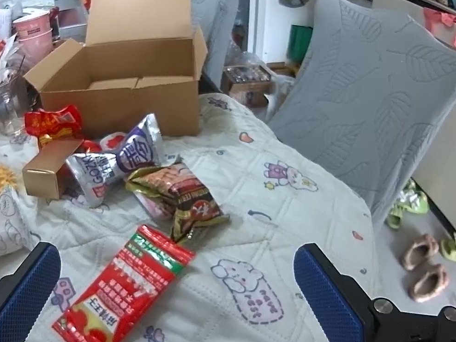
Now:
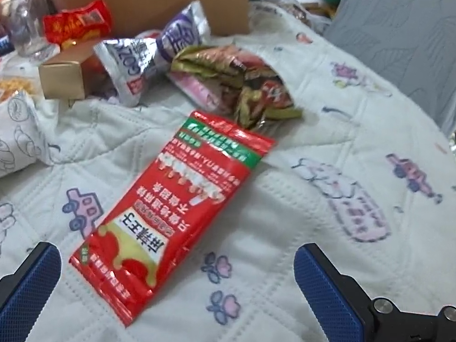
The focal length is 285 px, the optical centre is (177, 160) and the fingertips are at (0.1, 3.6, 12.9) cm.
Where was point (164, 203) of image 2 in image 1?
[117, 294]
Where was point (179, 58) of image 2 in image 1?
[131, 180]
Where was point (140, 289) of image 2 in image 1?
out of view
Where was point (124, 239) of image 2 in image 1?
[91, 315]
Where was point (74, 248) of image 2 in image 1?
[54, 318]
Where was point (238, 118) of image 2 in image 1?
[172, 232]
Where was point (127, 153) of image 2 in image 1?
[92, 251]
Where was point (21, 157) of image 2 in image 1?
[11, 245]
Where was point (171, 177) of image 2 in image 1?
[122, 276]
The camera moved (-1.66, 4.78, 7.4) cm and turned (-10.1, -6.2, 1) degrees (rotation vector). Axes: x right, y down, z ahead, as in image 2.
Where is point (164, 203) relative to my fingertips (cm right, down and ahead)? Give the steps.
Match in image 1: (117, 294)
Lens distortion: too large to triangulate
Depth by eye ~ 16.0 cm
Right of the camera = (x - centre x) * depth / focal length = (164 - 177) * 16.0 / 285 = -0.7 cm
Down from the camera = (y - centre y) * depth / focal length = (203 - 160) * 16.0 / 285 = 2.4 cm
Offset = (right, down, depth) - fingertips = (-0.7, 2.4, 16.0) - (0.1, 3.6, 12.9) = (-0.8, -1.2, 3.1) cm
Would closing now pinch that exact spot? no
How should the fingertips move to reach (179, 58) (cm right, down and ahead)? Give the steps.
Match in image 1: (131, 180)
Lens distortion: too large to triangulate
Depth by eye ~ 20.7 cm
Right of the camera ~ 0.1 cm
Down from the camera ~ -7.8 cm
Offset = (right, down, depth) - fingertips = (0.1, -7.8, 20.7) - (0.1, 3.6, 12.9) = (0.0, -11.4, 7.8) cm
Would closing now pinch that exact spot? no
